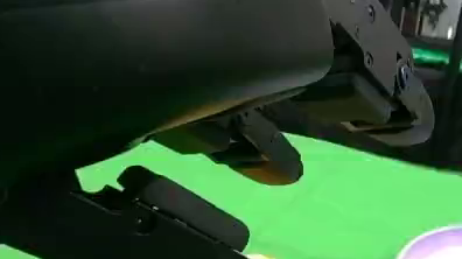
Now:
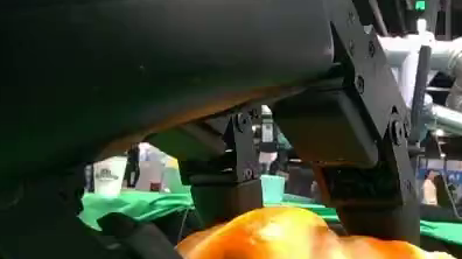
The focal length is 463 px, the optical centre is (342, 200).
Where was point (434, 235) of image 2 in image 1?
out of view
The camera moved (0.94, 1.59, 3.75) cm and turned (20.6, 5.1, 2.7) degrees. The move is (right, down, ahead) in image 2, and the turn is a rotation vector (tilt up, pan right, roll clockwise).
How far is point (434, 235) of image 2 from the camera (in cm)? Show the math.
In image 1: out of view, so can't triangulate
Depth ≈ 97.6 cm
